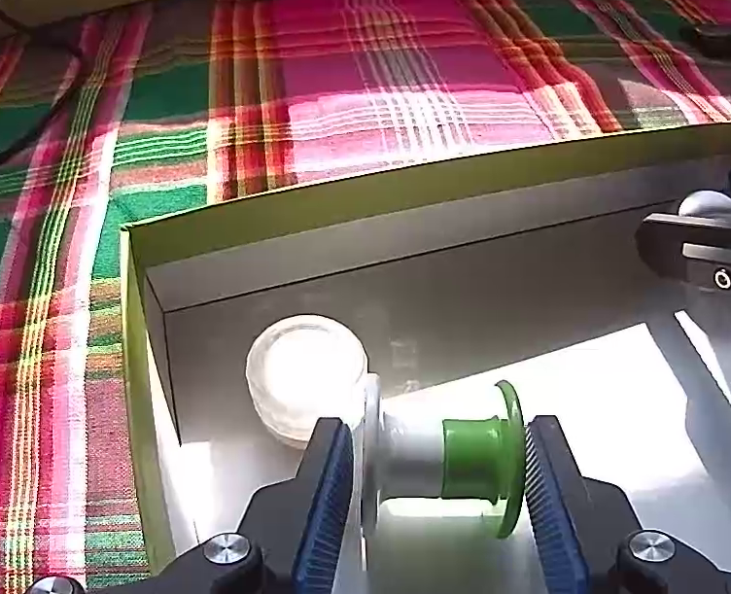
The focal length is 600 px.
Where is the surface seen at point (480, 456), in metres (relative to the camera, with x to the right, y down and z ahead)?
(0.021, 0.030, 0.108)

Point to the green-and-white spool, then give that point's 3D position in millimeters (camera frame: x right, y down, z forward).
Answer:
(445, 459), at (15, 30, 108)

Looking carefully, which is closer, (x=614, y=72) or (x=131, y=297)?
(x=131, y=297)

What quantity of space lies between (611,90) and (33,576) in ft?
0.878

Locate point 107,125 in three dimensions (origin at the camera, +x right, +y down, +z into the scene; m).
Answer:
(-0.104, -0.066, 0.215)

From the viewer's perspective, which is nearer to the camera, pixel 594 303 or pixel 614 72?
pixel 594 303

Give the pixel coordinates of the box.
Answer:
(144, 303)

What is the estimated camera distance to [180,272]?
0.151 meters

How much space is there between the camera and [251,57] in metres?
0.241

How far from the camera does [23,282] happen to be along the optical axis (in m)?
0.170

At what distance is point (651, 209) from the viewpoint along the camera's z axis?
0.184 metres

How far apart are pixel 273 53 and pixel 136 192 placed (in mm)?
95

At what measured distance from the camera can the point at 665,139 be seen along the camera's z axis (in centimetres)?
16.2

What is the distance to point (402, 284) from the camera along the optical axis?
0.547 ft

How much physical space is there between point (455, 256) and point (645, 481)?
0.083 metres

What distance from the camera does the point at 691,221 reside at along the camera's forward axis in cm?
14.3

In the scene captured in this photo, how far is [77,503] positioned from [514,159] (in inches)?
5.67

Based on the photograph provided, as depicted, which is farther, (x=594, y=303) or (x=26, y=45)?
(x=26, y=45)

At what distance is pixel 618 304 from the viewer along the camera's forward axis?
0.162 m
